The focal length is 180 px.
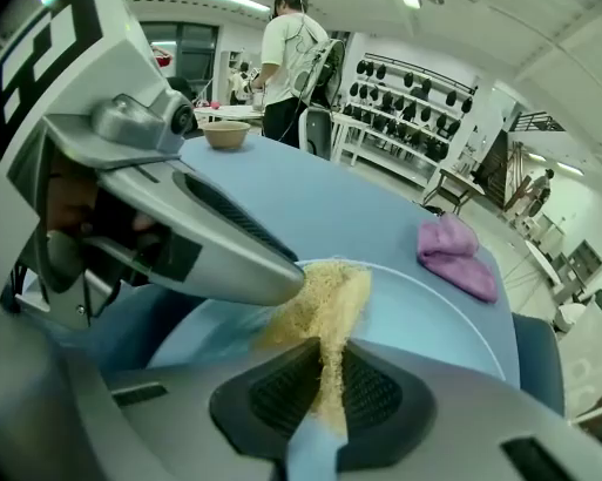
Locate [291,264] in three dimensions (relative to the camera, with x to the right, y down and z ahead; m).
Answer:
(-0.005, 0.012, 0.090)

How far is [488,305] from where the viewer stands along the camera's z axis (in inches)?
6.00

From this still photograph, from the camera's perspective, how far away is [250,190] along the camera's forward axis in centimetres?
26.3

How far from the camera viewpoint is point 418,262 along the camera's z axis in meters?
0.20

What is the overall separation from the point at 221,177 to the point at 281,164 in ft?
0.41

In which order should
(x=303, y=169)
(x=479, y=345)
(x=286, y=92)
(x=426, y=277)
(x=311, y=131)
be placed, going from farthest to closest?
(x=311, y=131), (x=286, y=92), (x=303, y=169), (x=426, y=277), (x=479, y=345)

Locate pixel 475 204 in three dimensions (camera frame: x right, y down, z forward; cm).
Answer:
(364.2, -83.1, 261.0)

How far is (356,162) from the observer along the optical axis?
2.87 meters

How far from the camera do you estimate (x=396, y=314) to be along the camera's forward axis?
129mm

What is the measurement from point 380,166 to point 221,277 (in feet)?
11.68

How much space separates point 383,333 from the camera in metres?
0.12

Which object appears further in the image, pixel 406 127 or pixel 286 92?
pixel 406 127

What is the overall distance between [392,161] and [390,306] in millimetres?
3488

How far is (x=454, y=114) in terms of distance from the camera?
1.66 m

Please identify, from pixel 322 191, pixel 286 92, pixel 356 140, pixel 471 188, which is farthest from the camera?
pixel 356 140

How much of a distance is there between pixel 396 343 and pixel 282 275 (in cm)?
11.6

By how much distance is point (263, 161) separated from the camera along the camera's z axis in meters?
0.35

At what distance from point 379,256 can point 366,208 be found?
0.11 meters

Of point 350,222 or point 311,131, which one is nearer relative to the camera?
point 350,222

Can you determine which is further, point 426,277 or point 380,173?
point 380,173

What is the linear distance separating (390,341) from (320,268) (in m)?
0.09

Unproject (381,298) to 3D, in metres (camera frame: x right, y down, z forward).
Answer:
(0.068, 0.050, 0.134)

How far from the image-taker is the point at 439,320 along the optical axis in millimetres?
114
